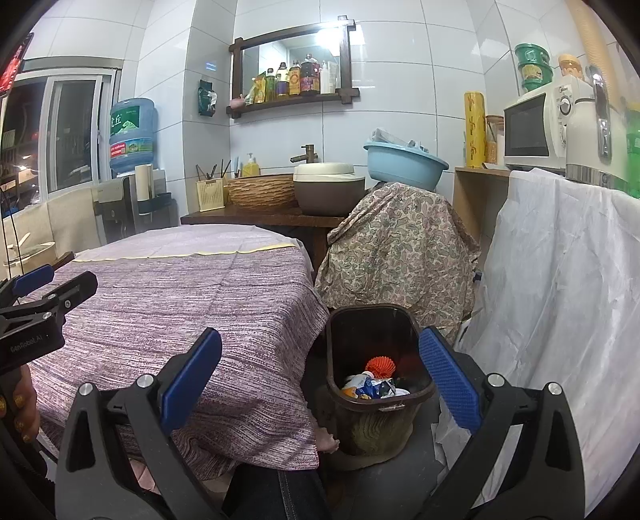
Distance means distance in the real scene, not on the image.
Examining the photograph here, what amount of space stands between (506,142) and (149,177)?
1476 mm

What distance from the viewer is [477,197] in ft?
3.428

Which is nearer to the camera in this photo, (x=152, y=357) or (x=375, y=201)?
(x=152, y=357)

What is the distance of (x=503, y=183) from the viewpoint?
813mm

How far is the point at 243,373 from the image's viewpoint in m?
0.234

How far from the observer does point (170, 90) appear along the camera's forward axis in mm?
871

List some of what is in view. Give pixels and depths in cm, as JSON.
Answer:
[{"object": "table", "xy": [168, 304], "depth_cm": 32.6}, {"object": "bin", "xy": [416, 394], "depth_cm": 34.6}]

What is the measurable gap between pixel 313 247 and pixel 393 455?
0.807 m

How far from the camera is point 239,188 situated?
94.9 centimetres

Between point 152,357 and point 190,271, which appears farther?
point 190,271

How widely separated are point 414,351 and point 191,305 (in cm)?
46.6

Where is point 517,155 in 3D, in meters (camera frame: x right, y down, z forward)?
(0.649, -0.341, 0.564)

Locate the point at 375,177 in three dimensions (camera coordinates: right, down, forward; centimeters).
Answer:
(21.2, -31.4, 89.9)

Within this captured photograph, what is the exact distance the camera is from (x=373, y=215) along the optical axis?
80.1 cm

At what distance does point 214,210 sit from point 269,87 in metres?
0.729

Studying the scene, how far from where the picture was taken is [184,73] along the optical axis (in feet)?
2.700

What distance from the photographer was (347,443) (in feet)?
1.512

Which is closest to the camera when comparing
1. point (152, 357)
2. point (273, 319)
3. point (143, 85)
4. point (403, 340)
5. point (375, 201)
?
point (152, 357)
